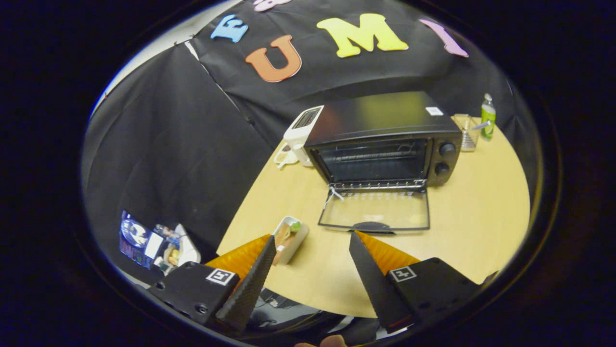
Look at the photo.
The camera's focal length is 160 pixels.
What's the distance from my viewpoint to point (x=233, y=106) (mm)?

771

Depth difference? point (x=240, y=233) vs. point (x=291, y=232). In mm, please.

184

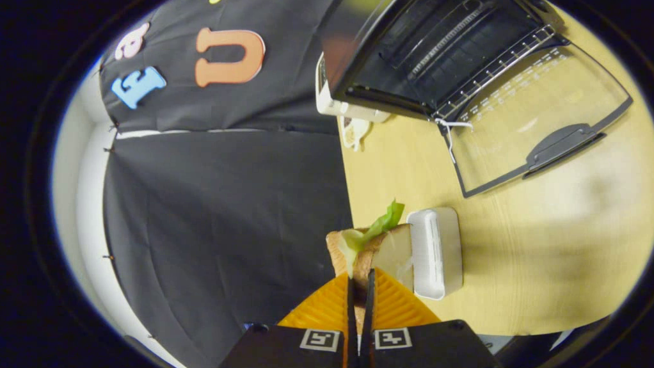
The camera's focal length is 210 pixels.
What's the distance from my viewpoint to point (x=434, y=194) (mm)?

326

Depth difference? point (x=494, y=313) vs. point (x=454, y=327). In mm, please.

102

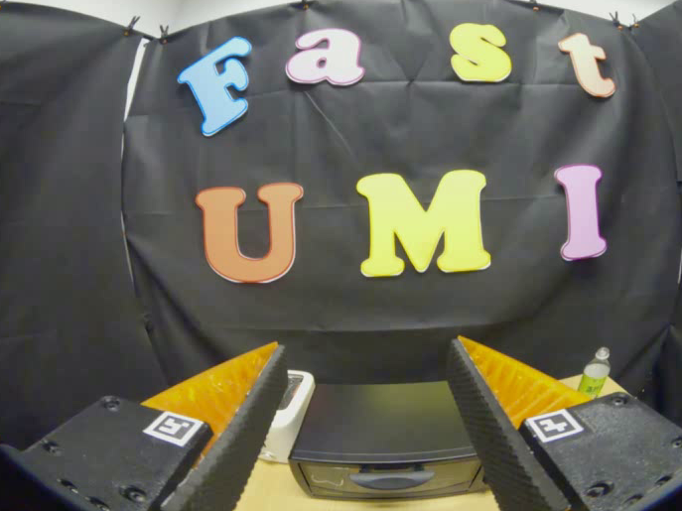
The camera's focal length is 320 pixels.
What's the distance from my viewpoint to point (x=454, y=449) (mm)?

316

